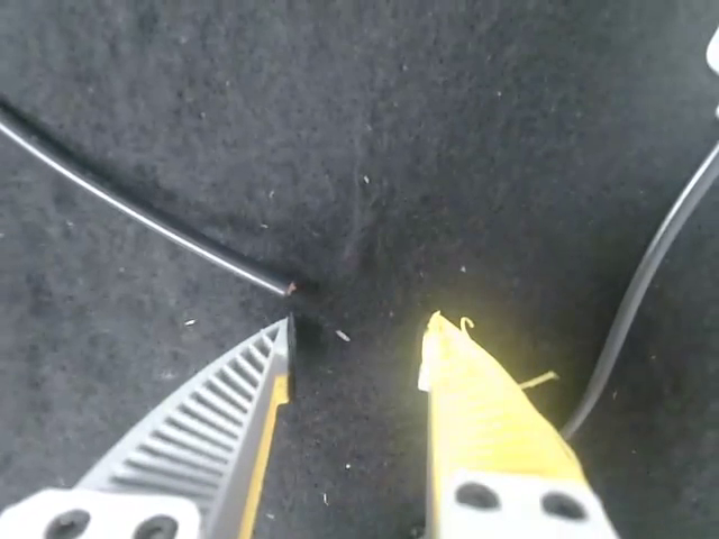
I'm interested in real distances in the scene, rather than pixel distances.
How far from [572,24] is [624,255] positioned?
5.4 cm

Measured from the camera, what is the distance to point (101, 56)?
10.5cm

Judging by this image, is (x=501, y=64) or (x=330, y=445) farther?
(x=330, y=445)

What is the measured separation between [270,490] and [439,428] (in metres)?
0.066

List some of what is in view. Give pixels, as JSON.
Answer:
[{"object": "cable", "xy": [145, 221]}]

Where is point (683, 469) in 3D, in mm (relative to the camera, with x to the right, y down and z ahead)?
(92, 57, 139)

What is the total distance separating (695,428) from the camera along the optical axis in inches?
5.35

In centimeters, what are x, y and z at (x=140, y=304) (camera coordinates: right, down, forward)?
(-4.7, 1.0, 11.9)

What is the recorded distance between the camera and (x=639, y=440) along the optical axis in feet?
0.447

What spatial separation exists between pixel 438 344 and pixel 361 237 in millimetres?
30

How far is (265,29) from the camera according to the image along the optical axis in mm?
106

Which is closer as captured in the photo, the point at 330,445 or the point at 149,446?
the point at 149,446

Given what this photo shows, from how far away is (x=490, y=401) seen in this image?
9.0 cm

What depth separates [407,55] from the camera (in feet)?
0.359

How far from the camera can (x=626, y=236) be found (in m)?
0.122

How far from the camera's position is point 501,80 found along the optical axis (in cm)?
11.2

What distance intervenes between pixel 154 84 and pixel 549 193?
0.296 feet

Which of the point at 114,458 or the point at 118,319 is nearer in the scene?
the point at 114,458
